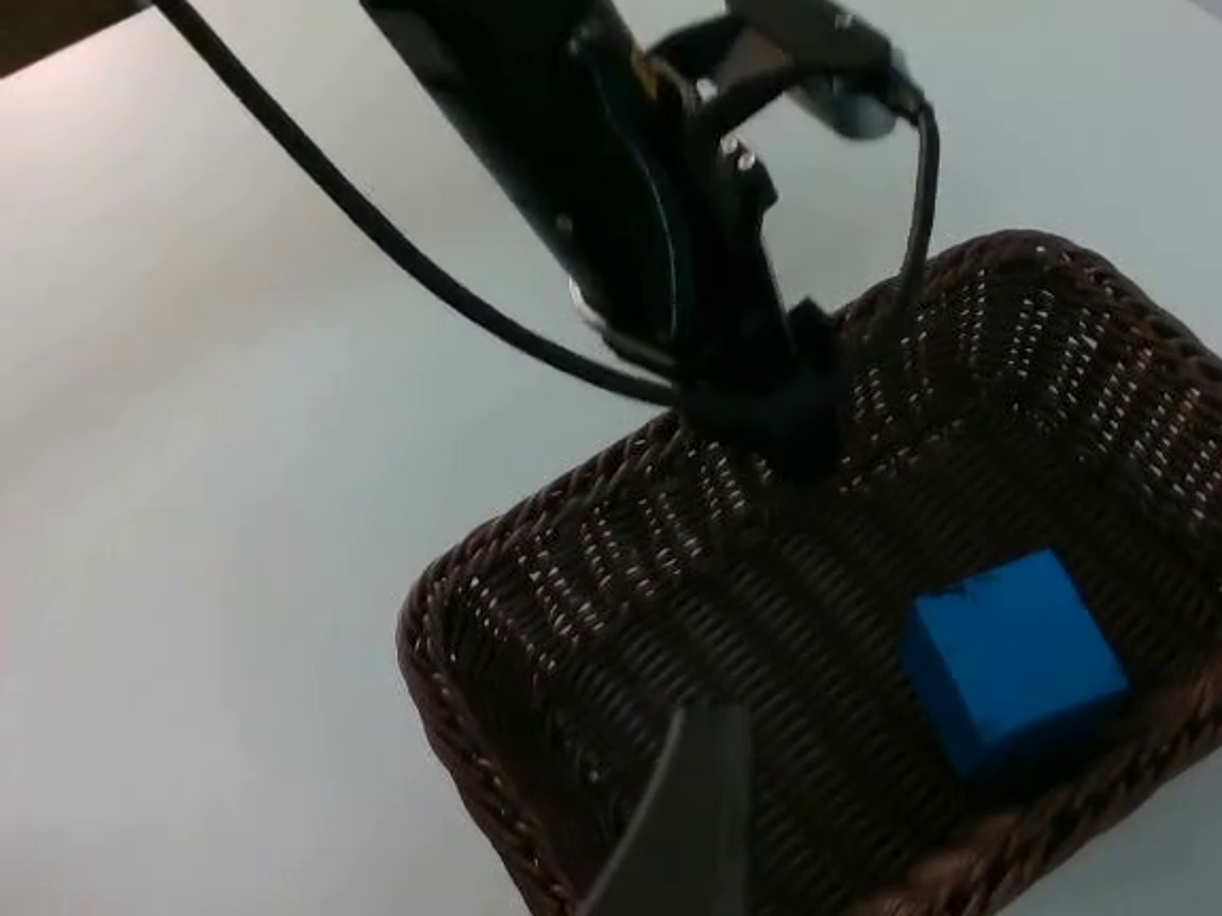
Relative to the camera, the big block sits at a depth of 41 cm.
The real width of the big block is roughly 7 cm.
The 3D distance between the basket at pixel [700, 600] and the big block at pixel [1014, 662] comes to 13 cm.
